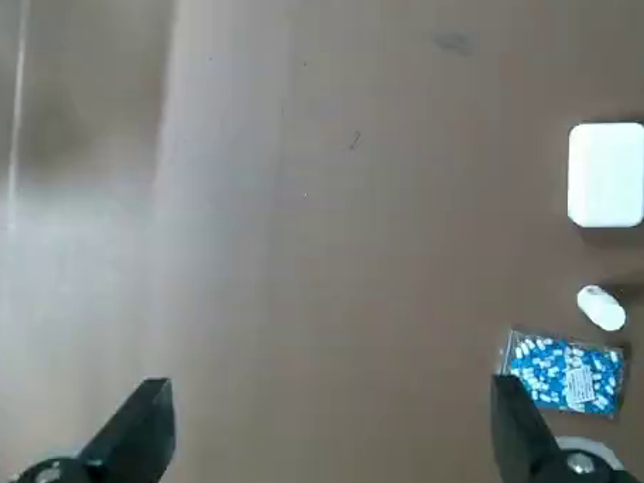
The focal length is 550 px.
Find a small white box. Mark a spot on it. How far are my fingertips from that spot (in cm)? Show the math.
Where the fingertips would meet: at (336, 381), depth ≈ 15.6 cm
Small white box: at (610, 167), depth ≈ 56.1 cm
Ahead = object depth - fingertip depth = 56.1 - 15.6 = 40.5 cm
Right of the fingertips ≈ 26.0 cm
Down from the fingertips ≈ -7.8 cm
Straight-line distance = sqrt(ahead^2 + right^2 + down^2) = sqrt(40.5^2 + 26.0^2 + (-7.8)^2) = 48.8 cm
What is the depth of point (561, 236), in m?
0.61
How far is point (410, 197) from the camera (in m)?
0.60
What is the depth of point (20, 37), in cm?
59.1
